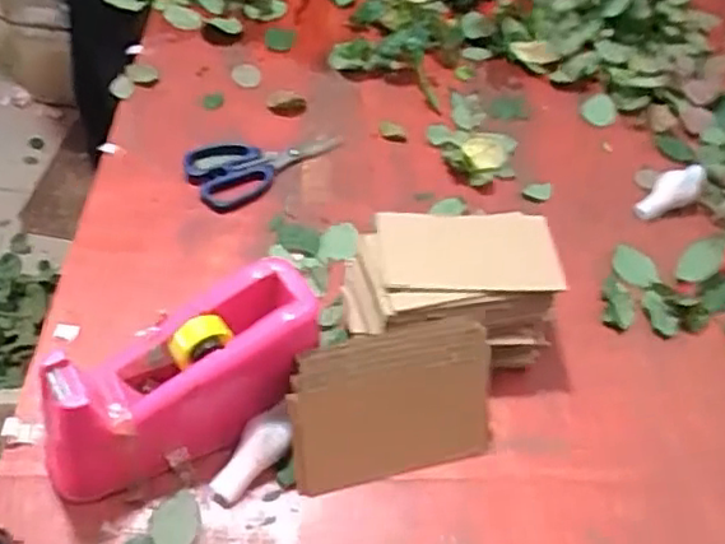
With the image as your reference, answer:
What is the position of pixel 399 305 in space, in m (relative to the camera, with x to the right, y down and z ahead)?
(0.027, 0.024, 0.570)

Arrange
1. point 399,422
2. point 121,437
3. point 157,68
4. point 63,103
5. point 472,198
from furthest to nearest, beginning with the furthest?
point 63,103
point 157,68
point 472,198
point 399,422
point 121,437

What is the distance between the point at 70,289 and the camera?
2.137 ft

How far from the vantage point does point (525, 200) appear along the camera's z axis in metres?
0.771

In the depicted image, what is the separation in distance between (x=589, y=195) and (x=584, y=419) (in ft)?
0.832

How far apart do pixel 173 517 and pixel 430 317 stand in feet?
0.748

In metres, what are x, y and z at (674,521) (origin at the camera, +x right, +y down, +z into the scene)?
(0.226, 0.181, 0.567)

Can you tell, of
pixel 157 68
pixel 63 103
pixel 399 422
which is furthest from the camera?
pixel 63 103

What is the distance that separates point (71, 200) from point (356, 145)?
1.156 meters

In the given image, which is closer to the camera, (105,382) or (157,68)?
(105,382)

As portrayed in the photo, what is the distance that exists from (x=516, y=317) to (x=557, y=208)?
0.207 m

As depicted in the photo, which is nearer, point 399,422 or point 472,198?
point 399,422

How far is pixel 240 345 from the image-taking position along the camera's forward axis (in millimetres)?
520

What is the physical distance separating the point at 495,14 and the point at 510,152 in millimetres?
249

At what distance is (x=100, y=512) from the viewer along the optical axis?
0.530 m

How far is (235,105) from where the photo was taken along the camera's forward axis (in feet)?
2.746

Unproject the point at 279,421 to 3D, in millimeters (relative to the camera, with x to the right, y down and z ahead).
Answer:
(-60, 109, 565)

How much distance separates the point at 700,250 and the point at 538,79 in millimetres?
294

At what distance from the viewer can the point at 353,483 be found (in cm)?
56.0

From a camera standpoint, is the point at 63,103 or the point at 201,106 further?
the point at 63,103

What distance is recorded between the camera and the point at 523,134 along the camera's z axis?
0.839 m

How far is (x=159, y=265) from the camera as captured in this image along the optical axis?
68.5 cm

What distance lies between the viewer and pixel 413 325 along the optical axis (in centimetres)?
56.7
